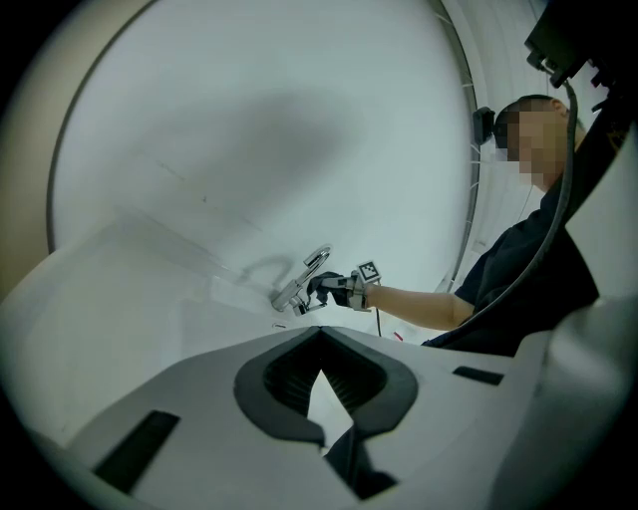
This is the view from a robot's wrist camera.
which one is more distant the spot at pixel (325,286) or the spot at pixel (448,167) The spot at pixel (448,167)
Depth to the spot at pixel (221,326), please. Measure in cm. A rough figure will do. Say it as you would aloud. Thirty centimetres
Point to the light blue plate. Not visible
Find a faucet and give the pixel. (302,282)
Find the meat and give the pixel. Not found
